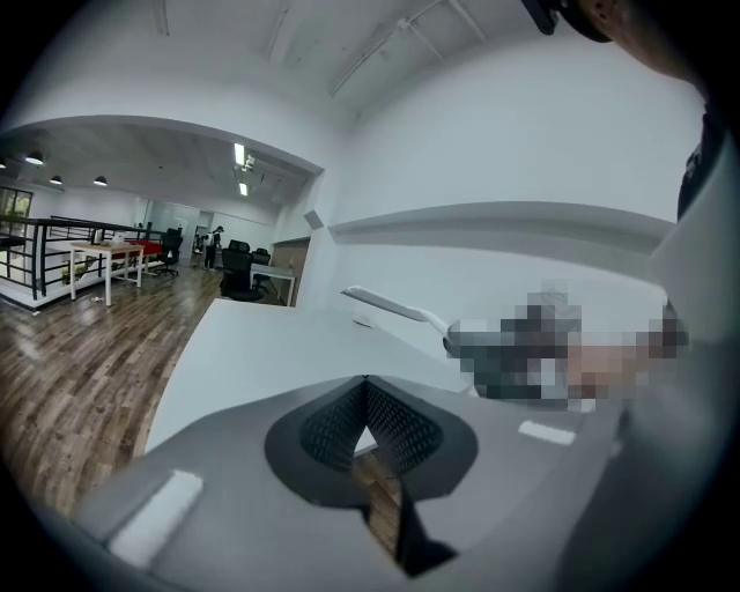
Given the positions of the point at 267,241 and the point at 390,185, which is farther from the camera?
the point at 267,241

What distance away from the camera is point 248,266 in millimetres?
2317

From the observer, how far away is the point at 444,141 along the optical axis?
73.2cm

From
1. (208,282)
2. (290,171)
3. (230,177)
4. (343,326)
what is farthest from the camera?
(230,177)

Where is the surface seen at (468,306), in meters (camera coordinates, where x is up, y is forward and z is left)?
(-0.059, 0.739, -0.465)

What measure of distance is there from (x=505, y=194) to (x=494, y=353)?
0.656 m

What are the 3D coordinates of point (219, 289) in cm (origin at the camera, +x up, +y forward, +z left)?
(10.0, 315.3, 326.4)

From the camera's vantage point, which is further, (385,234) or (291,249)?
(291,249)

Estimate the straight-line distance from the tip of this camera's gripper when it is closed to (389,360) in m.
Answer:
0.654

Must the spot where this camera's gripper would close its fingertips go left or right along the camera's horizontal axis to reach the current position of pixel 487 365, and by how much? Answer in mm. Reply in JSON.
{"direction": "right", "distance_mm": 138}

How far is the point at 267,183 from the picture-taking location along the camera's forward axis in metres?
4.145

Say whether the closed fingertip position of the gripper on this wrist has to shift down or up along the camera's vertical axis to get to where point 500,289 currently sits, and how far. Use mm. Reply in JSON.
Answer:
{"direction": "up", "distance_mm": 73}

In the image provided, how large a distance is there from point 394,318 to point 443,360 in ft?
1.299

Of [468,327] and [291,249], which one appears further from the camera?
[291,249]

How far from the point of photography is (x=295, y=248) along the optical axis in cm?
333.8

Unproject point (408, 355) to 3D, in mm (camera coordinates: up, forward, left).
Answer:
(-300, 812, -198)

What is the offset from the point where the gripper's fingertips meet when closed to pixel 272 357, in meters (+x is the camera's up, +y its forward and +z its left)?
(-0.156, 0.404, 0.322)

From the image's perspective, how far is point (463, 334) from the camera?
0.626 feet

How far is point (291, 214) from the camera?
12.532 ft

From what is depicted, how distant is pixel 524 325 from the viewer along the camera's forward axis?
167 mm

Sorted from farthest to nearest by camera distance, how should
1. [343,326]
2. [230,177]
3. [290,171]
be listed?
[230,177] → [290,171] → [343,326]

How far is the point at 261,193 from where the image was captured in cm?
459.7

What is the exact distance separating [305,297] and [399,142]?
66.03 inches

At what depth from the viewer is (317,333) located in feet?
2.661

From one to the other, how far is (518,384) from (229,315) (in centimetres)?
100.8

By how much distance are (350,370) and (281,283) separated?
3825mm

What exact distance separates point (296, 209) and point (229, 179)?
9.918ft
